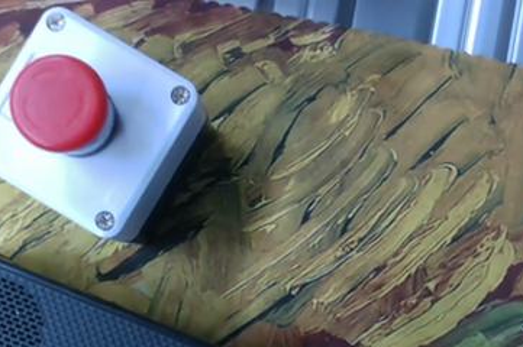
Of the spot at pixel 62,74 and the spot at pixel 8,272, the spot at pixel 8,272 is lower.
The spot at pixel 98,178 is 0.067 meters above the work surface.
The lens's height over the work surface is 0.319 meters.
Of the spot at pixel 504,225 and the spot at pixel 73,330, the spot at pixel 73,330 is higher.
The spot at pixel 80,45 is 0.068 meters above the work surface.
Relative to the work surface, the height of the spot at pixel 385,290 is 0.000 meters.
